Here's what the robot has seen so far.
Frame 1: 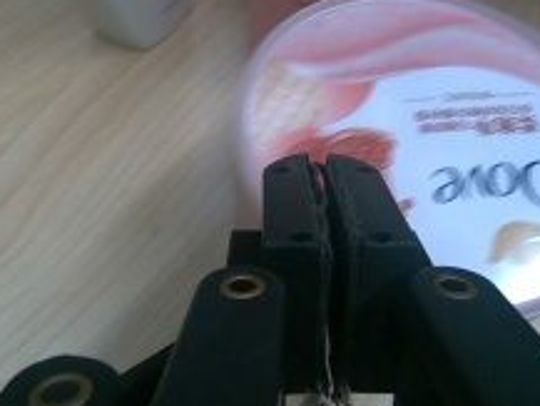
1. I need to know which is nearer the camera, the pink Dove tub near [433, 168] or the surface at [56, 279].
pink Dove tub near [433, 168]
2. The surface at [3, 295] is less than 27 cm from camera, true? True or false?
true
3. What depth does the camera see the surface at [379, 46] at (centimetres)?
13.1
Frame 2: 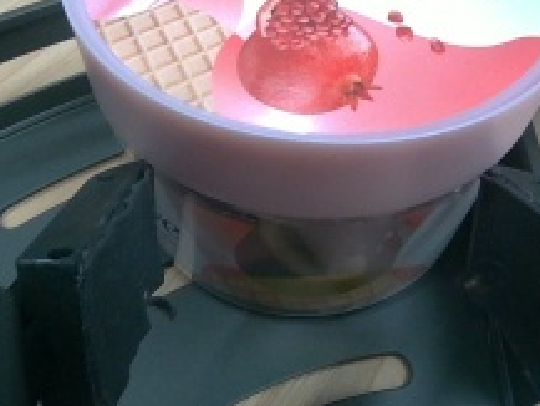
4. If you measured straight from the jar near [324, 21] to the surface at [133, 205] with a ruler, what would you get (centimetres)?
3.9
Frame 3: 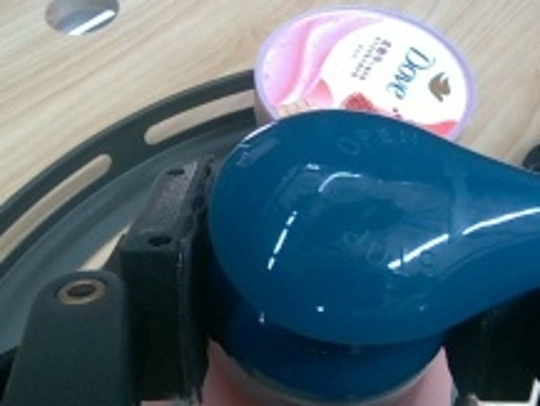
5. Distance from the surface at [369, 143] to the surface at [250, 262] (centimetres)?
2.6
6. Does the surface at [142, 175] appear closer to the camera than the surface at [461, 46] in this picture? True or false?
true
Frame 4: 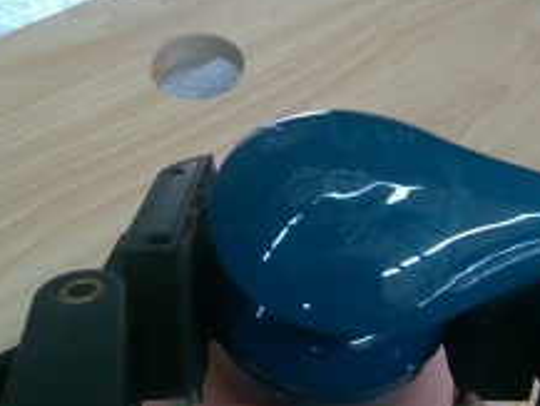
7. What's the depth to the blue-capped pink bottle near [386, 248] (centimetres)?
7.4
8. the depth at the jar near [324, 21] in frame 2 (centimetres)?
7.7
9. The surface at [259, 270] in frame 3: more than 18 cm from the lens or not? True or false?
false
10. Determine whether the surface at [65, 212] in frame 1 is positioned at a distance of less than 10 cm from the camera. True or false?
false
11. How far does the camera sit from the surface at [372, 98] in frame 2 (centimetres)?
7.1
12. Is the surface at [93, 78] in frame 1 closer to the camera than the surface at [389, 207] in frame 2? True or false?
false
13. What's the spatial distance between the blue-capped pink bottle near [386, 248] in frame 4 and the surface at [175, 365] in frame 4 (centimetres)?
3.5
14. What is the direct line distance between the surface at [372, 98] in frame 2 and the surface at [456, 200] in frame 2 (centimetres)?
2.8
